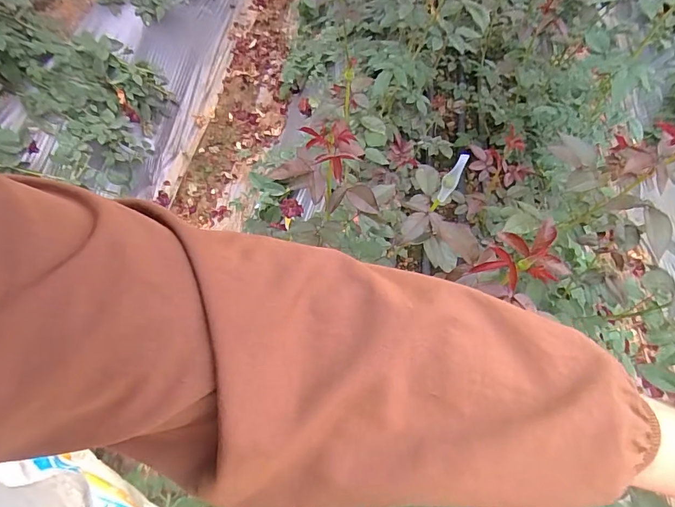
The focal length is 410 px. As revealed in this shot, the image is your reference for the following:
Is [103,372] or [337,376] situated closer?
[103,372]

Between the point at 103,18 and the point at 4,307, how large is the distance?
6.623 ft

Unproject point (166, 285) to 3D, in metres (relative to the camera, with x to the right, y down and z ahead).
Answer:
(-0.066, 0.012, 0.162)

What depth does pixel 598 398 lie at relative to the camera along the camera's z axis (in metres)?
0.198

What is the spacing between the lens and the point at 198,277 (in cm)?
16.9

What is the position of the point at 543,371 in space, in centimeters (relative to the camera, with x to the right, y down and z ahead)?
(10.7, 6.1, 21.1)

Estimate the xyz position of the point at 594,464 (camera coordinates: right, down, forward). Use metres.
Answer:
(0.124, 0.102, 0.196)

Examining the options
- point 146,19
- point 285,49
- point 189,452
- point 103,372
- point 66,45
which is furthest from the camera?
point 285,49

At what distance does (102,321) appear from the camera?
14.5 centimetres

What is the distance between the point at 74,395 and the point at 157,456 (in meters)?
0.090

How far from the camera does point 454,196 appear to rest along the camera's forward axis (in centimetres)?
88.2

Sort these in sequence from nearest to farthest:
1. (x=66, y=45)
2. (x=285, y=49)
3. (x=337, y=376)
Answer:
1. (x=337, y=376)
2. (x=66, y=45)
3. (x=285, y=49)

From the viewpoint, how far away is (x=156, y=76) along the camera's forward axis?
1.600 m

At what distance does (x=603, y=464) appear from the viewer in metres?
0.195

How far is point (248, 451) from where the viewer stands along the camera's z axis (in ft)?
0.584

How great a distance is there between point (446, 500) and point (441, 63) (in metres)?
1.008

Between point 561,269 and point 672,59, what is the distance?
167.3cm

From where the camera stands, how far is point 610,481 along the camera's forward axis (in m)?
0.196

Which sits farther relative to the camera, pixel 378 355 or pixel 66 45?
pixel 66 45

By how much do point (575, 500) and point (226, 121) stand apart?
6.068 ft

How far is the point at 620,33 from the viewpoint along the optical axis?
845 millimetres

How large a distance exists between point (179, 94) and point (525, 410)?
190.0 cm

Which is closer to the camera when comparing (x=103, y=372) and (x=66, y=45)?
(x=103, y=372)
